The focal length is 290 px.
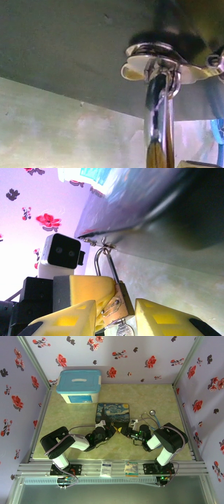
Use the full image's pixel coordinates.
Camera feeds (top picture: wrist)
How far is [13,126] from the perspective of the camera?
5.03 inches

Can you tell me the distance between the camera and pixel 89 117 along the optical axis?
16.7 centimetres

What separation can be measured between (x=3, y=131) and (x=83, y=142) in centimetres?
5.1

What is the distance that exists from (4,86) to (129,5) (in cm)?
8.4

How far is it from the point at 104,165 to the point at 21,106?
0.07 metres

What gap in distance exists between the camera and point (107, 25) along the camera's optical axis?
0.06 metres

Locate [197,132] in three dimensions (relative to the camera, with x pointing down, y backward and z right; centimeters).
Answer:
(5.8, -32.7, 10.0)

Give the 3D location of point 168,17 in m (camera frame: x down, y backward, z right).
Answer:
(-0.013, -0.057, 0.011)

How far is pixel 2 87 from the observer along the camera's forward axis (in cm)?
12.3

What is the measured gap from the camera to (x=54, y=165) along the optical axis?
5.78 inches

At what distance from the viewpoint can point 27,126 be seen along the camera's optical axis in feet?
0.44

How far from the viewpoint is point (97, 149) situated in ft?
0.57

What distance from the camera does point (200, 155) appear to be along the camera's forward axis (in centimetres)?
33.9
